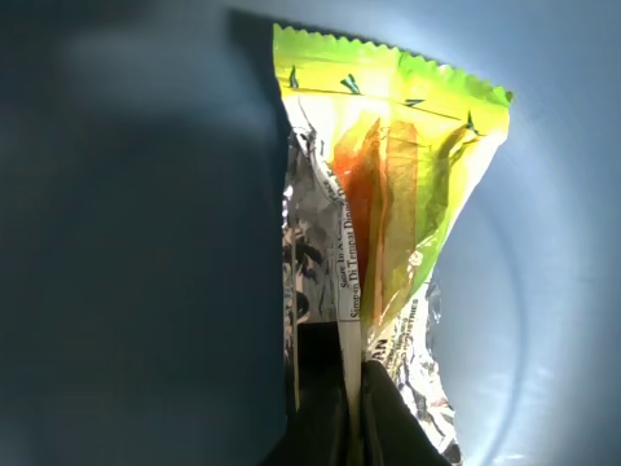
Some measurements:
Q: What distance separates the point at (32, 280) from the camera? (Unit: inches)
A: 3.9 inches
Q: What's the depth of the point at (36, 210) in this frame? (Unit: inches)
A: 3.9 inches
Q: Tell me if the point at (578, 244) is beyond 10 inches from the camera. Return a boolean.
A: false
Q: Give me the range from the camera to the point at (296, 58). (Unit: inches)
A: 3.8 inches
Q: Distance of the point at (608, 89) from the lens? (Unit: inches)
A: 4.2 inches
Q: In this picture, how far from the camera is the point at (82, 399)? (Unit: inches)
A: 3.9 inches
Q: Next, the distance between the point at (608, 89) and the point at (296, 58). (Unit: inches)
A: 3.3 inches
